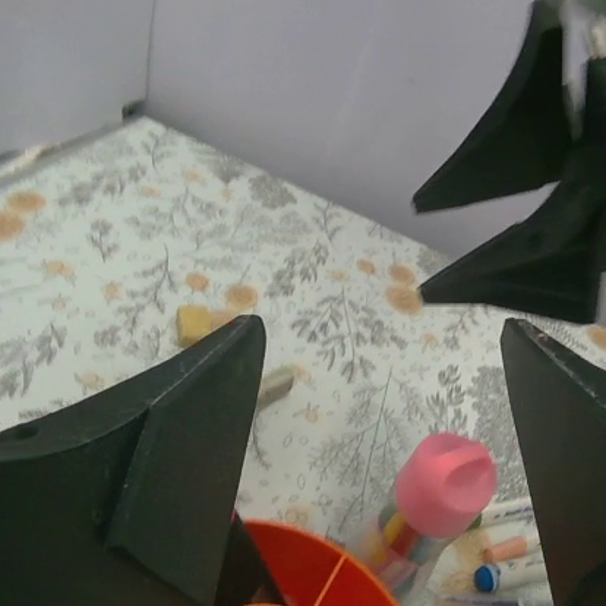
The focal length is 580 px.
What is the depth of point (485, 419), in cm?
47.8
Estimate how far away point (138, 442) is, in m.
0.075
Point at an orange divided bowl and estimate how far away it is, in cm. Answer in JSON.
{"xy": [315, 575], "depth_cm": 25.3}
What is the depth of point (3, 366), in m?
0.364
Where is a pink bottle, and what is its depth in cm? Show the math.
Position in the image: (445, 482)
Edge pixels: (394, 485), (457, 535)
Size in the image = √((457 − 394)² + (535 − 485)²) = 80 px
Physical size ≈ 3.7 cm
Distance from the camera = focal length × physical size ÷ size in the image = 580 × 3.7 ÷ 80 = 26.8 cm
